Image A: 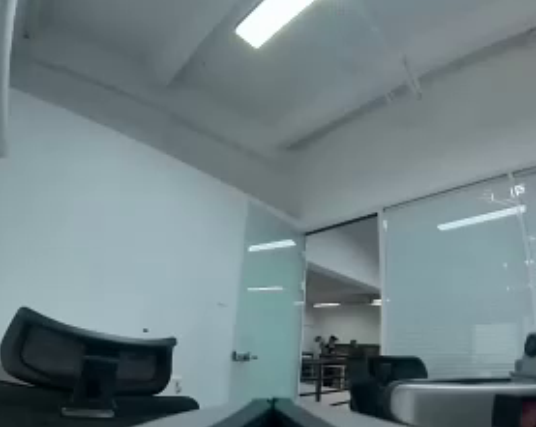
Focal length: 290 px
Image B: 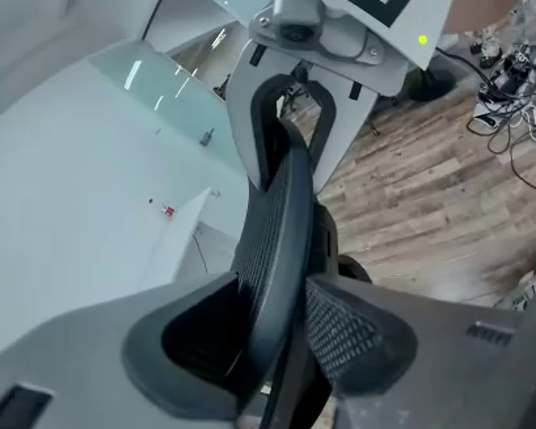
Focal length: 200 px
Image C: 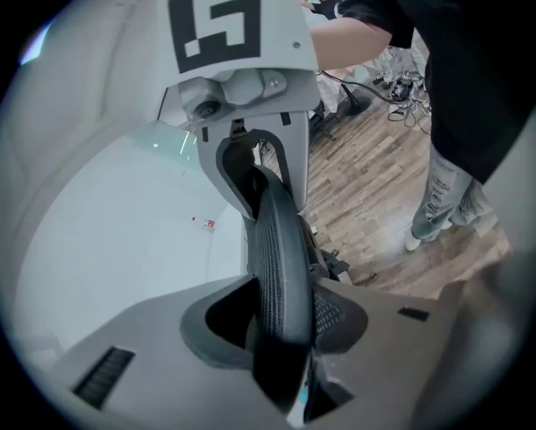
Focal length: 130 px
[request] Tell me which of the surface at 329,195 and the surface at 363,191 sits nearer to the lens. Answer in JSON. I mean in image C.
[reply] {"result": "surface at 363,191"}
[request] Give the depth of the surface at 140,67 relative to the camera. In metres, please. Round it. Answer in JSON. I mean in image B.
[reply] {"result_m": 1.6}
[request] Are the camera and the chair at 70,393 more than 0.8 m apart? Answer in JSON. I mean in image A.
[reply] {"result": false}
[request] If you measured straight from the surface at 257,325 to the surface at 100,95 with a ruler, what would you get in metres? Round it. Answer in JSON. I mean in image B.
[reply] {"result_m": 2.2}
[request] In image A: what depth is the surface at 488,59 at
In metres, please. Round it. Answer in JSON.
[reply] {"result_m": 2.3}
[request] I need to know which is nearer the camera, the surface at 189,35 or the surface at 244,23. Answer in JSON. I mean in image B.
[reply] {"result": "surface at 244,23"}
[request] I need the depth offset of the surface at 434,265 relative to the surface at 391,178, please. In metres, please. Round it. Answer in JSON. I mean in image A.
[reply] {"result_m": -0.6}
